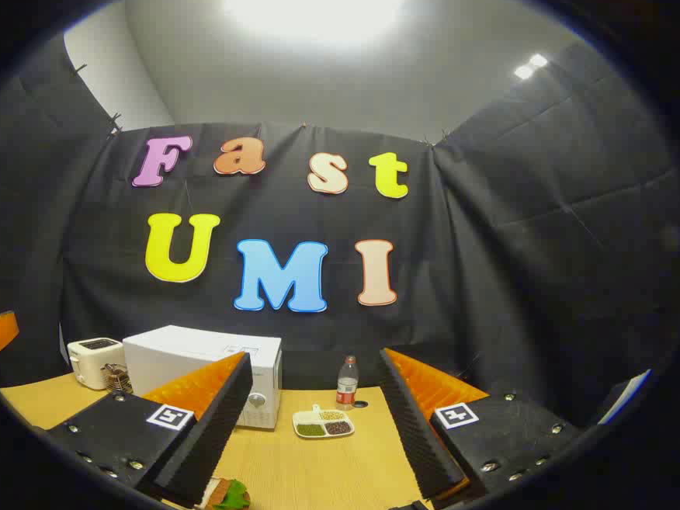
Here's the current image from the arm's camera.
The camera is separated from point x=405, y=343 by 923 millimetres.
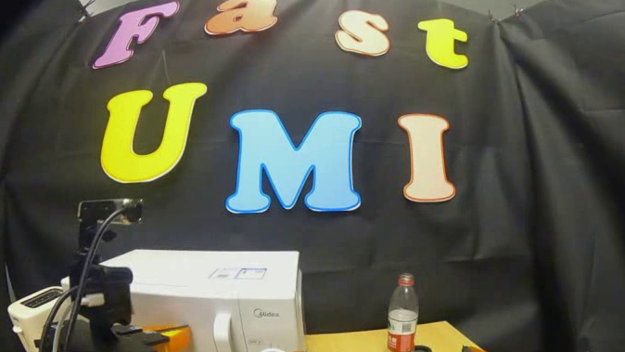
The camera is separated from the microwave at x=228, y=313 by 357 millimetres.
